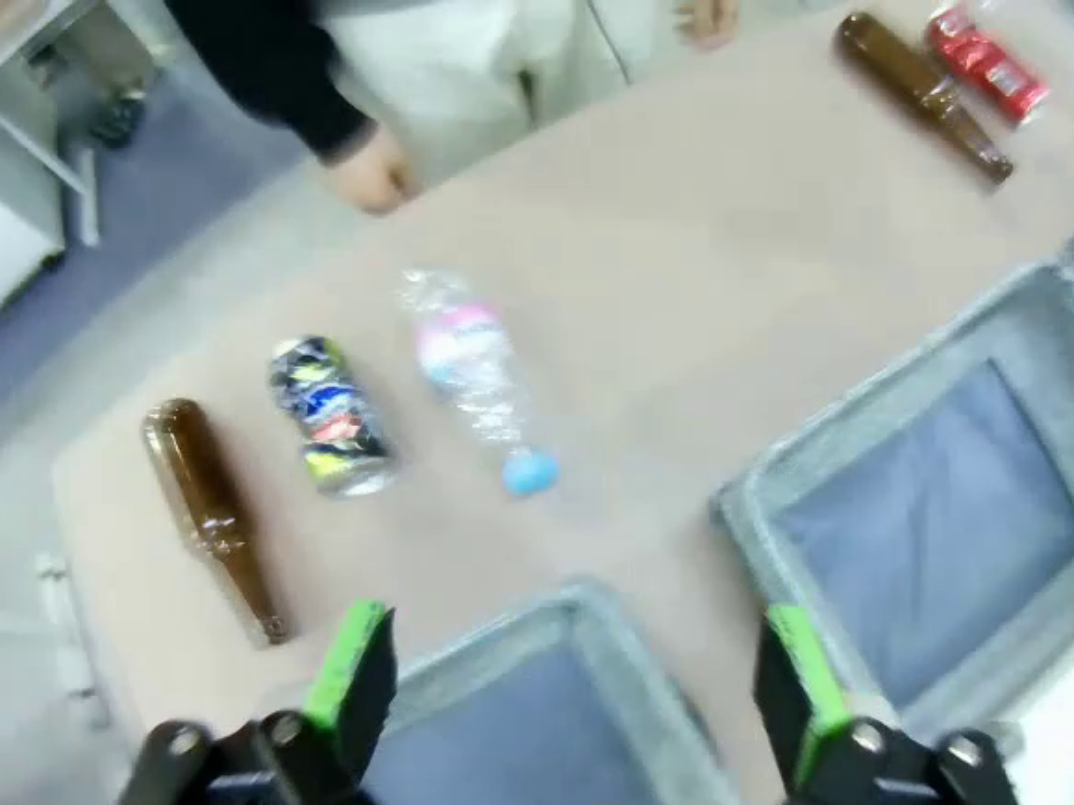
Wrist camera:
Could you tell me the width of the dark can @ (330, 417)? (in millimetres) It measures about 52 mm.
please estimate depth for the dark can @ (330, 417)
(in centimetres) Around 43.2 cm.
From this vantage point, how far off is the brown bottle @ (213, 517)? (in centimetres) The camera is 43.5 cm from the brown bottle @ (213, 517).
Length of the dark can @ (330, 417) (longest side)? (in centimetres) Maybe 12.0 cm.
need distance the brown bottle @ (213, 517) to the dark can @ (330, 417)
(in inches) It comes to 4.5 in.
